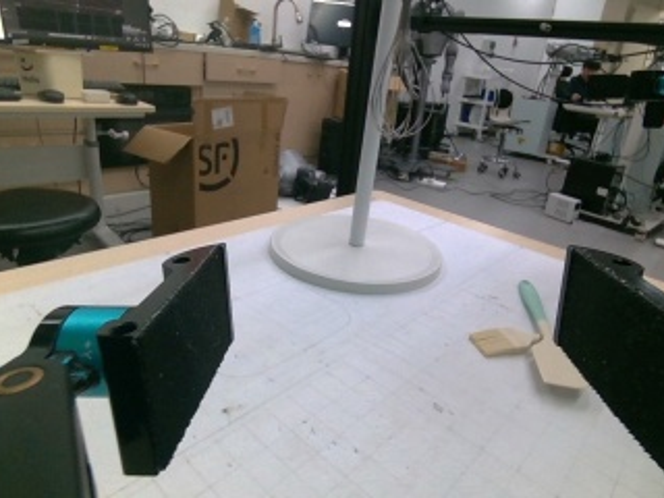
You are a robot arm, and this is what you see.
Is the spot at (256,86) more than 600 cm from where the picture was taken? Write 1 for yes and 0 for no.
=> 0
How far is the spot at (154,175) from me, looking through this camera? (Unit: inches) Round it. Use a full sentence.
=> In camera coordinates, the spot at (154,175) has a depth of 75 in.
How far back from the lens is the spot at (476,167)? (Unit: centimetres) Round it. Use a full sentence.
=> The estimated depth of the spot at (476,167) from the camera is 416 cm.
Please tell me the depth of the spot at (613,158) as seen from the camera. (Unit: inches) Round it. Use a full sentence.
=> The z-distance from the camera to the spot at (613,158) is 121 in.
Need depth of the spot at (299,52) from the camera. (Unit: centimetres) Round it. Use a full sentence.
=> From where the picture was taken, the spot at (299,52) is about 341 cm away.
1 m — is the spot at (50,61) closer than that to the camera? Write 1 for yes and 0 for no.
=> 0
